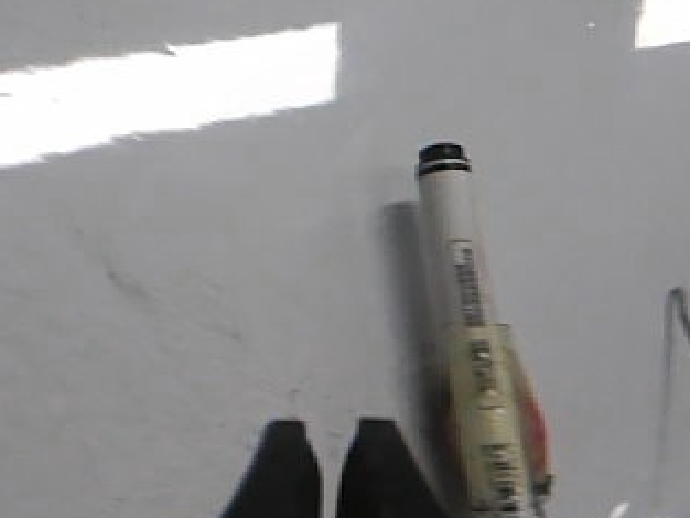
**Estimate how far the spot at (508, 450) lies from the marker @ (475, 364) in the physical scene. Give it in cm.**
2.3 cm.

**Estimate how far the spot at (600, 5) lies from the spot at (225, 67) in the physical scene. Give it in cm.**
13.5 cm.

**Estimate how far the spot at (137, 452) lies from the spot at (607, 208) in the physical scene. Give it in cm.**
16.3 cm.

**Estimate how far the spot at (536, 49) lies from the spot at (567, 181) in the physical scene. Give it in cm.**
4.4 cm.

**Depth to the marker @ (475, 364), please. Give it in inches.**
11.1 in.

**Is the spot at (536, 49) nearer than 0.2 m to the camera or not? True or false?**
False.

